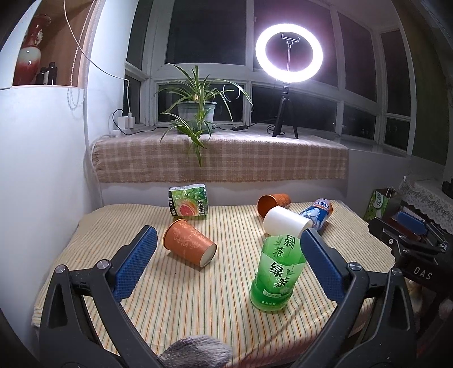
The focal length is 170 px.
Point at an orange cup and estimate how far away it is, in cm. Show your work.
Location: (269, 201)
Endpoints: (257, 209), (289, 196)
Size in the image = sqrt((289 - 257)^2 + (209 - 196)^2) = 35 px
Real size ≈ 9.6 cm
Depth = focal length * real size / size in the image = 170 * 9.6 / 35 = 46.6 cm
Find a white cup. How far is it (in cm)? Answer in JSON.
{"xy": [280, 221], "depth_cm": 34.6}
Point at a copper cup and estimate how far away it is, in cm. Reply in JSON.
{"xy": [183, 239], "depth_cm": 28.4}
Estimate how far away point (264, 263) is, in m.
0.18
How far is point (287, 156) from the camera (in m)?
0.53
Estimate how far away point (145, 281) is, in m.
0.24
